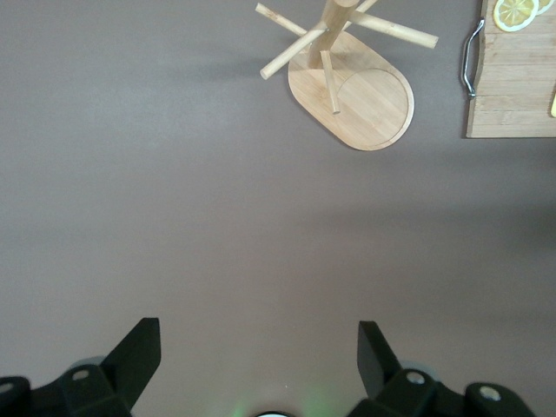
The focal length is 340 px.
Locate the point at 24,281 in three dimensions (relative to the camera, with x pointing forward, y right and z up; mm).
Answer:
(629, -483, -130)

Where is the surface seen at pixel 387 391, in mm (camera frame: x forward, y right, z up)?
(99, 32, -53)

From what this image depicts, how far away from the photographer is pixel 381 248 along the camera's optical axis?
1.996ft

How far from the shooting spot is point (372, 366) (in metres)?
0.126

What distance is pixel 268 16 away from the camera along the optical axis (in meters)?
0.396

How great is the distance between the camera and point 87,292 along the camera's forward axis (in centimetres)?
63.4

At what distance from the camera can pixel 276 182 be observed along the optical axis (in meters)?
0.580

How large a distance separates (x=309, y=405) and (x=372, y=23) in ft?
2.284

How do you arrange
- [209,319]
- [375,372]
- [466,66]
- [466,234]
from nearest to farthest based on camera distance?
[375,372]
[466,66]
[466,234]
[209,319]

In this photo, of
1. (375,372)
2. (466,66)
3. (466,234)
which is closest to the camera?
(375,372)

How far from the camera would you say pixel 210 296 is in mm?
635

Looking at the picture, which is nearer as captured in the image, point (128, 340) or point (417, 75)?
point (128, 340)

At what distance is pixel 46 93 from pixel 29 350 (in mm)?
501

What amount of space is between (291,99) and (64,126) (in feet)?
1.252

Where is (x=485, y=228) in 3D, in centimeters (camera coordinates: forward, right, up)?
(59.8, 36.6, -3.0)

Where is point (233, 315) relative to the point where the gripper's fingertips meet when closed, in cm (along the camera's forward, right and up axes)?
(48.0, -8.0, -13.6)

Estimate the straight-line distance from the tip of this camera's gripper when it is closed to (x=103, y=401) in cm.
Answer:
8.7

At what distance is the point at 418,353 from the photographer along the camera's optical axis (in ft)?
2.169

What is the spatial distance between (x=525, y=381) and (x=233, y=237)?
0.655 m

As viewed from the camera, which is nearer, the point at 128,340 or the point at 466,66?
the point at 128,340

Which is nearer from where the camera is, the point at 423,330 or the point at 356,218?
the point at 356,218

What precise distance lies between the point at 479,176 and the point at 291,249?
35.0 cm

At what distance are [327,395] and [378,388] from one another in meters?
0.654

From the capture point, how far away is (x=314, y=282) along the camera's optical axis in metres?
0.626

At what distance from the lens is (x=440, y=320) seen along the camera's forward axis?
643mm

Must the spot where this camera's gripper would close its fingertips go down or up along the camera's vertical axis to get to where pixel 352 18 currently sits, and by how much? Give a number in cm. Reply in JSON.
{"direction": "up", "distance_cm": 22.8}

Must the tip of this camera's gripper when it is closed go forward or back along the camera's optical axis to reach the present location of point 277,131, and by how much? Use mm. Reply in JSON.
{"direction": "forward", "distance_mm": 395}
